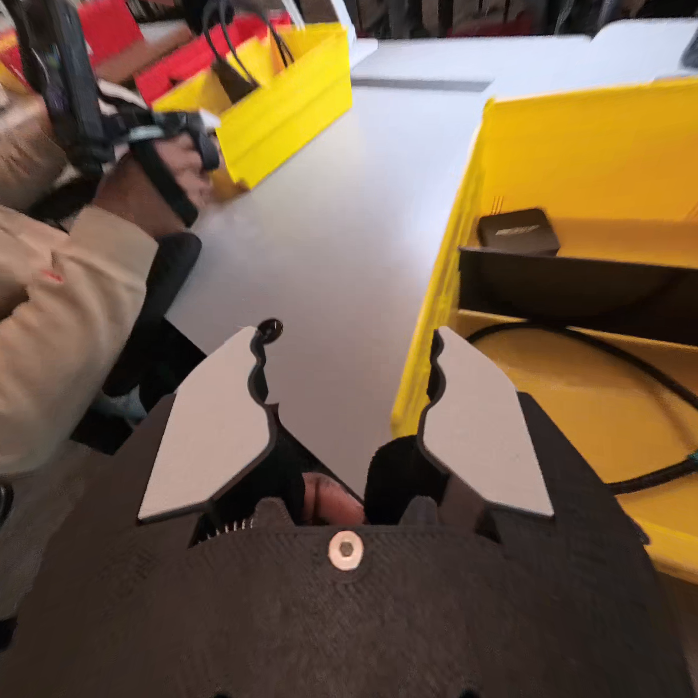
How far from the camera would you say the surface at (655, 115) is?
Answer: 216 mm.
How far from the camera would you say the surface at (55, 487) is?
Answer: 1156 mm.
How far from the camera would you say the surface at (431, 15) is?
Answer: 1856 mm.
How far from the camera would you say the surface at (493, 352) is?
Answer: 245 mm.
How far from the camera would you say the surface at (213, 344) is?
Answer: 337 mm.
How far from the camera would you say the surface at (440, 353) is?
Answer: 105 mm.
